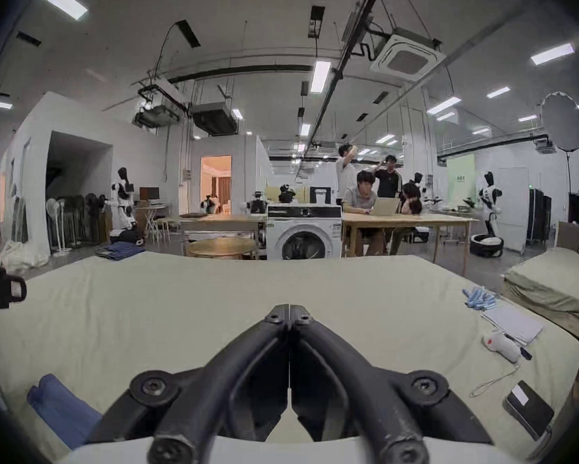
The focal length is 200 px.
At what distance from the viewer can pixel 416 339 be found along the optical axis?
0.365 metres

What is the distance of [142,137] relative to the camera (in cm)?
421.2

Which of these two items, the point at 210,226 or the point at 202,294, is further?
the point at 210,226

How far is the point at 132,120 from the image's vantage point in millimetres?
3879

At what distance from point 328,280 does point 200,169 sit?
656.0 cm

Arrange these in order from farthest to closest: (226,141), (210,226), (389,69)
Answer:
1. (226,141)
2. (389,69)
3. (210,226)

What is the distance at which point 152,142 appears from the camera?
184.80 inches

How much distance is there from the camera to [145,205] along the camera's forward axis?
4.283 metres

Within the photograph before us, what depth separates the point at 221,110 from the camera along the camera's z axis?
4.453 meters

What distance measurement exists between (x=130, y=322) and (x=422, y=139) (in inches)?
305.09

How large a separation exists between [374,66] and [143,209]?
561.8cm

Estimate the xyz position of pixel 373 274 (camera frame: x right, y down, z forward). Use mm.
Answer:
(372, 194, 813)

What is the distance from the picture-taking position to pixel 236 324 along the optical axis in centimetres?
46.5

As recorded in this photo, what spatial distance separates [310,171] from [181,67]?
22.418ft

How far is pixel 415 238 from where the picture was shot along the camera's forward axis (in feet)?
12.505

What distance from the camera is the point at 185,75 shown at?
301.4 centimetres

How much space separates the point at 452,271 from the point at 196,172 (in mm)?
7216

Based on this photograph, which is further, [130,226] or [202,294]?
[130,226]

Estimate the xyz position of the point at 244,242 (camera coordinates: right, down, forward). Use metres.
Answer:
(-0.486, 0.113, 2.059)

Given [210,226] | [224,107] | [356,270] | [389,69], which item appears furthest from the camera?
[224,107]

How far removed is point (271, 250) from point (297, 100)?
7848 millimetres

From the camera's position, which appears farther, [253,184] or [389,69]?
[253,184]

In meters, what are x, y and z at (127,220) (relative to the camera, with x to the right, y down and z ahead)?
(-3.054, -0.167, 2.881)
